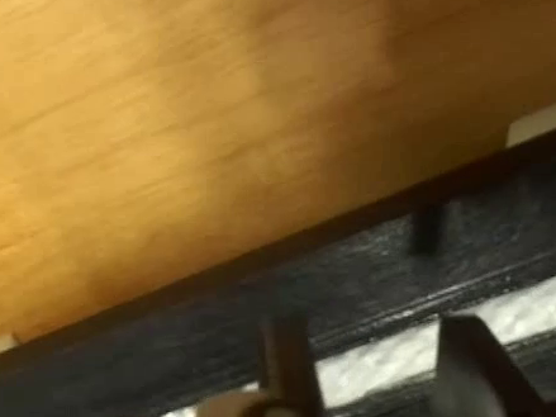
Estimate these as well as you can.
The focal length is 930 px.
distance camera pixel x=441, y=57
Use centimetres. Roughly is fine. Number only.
24
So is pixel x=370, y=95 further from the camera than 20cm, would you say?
Yep
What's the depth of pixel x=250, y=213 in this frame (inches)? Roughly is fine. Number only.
10
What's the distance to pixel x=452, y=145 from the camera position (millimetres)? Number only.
255
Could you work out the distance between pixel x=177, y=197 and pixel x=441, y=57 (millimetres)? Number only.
80
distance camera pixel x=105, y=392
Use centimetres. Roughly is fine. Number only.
22
